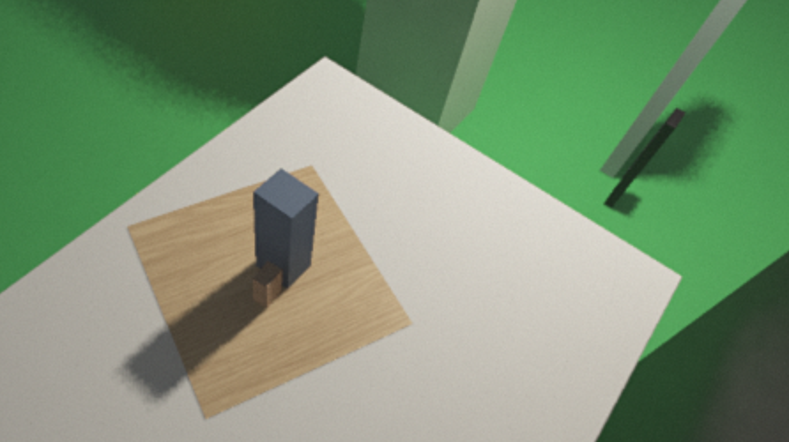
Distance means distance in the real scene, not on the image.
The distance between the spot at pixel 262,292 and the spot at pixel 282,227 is 10.8 cm.
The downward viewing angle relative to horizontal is 52 degrees.
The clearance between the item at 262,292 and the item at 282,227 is 0.7 cm.
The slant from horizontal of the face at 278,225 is 90 degrees.
